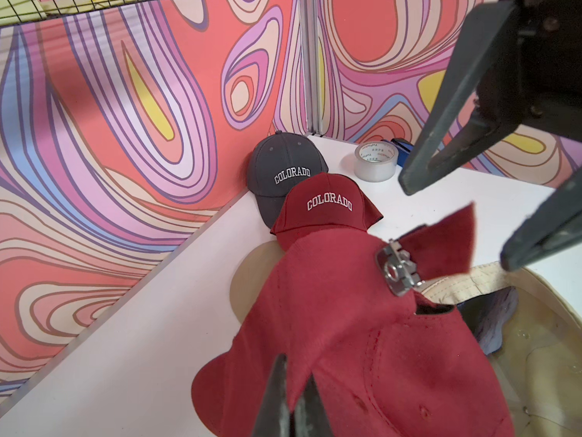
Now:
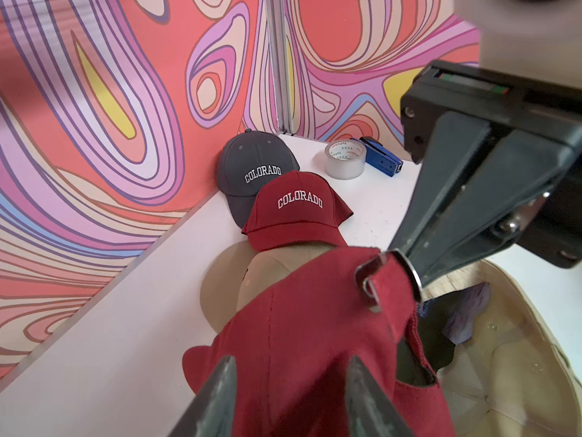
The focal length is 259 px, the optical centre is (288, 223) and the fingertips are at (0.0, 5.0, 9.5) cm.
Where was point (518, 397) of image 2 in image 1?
[556, 400]
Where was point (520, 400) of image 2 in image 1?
[559, 402]
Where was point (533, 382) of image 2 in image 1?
[572, 384]
